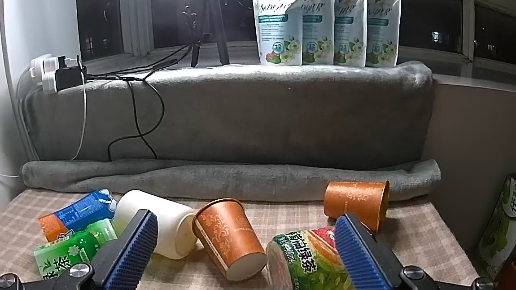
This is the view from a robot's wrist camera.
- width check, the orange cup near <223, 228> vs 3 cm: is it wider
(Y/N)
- Y
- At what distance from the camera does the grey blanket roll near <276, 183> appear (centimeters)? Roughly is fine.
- 41 cm
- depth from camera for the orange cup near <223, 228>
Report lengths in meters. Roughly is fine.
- 0.29 m
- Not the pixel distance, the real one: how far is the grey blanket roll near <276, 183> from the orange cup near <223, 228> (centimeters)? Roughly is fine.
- 15 cm
